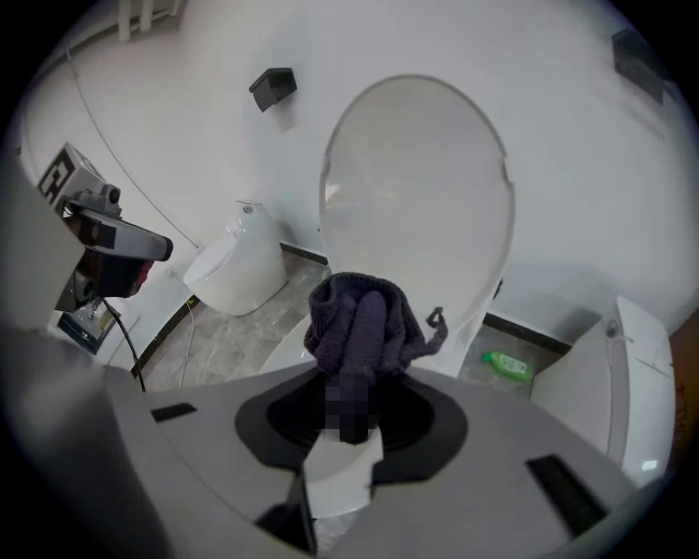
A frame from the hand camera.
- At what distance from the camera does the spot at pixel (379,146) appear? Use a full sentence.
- The scene depth at the spot at pixel (379,146) is 208 millimeters.
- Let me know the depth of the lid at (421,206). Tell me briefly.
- The lid at (421,206) is at a depth of 232 millimeters.
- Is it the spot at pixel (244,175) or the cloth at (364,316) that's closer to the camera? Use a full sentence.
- In the comparison between the spot at pixel (244,175) and the cloth at (364,316), the closer to the camera is the cloth at (364,316).
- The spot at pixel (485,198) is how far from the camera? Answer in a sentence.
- The distance from the camera to the spot at pixel (485,198) comes out to 165 millimeters.
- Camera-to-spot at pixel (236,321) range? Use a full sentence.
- As far as I can tell, the spot at pixel (236,321) is 1008 millimeters from the camera.
